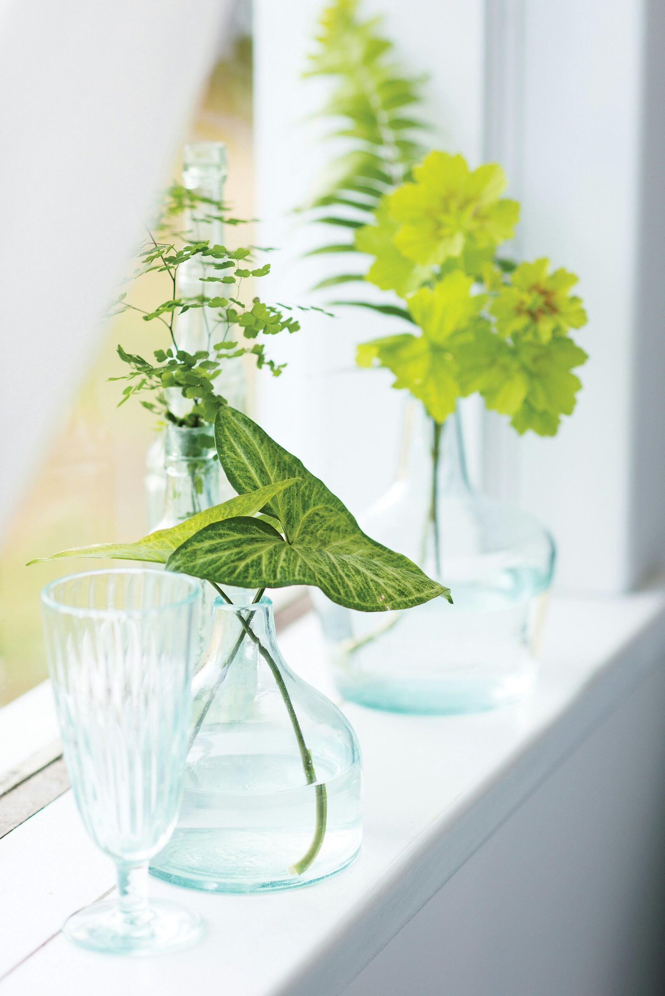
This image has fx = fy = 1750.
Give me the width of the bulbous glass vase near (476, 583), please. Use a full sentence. The real-world width of the bulbous glass vase near (476, 583) is close to 13.9 centimetres.
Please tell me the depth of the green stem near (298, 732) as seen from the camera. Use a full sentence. The distance from the camera to the green stem near (298, 732) is 83.2 centimetres.
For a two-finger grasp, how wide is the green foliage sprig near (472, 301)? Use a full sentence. Side to side, the width of the green foliage sprig near (472, 301) is about 12.5 centimetres.
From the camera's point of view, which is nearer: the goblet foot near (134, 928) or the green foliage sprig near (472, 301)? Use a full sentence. Looking at the goblet foot near (134, 928) and the green foliage sprig near (472, 301), the camera sits closer to the goblet foot.
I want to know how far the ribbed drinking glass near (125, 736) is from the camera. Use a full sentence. The distance between the lens and the ribbed drinking glass near (125, 736) is 75.5 centimetres.
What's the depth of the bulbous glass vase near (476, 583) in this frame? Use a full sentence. The camera sees the bulbous glass vase near (476, 583) at a depth of 107.7 centimetres.
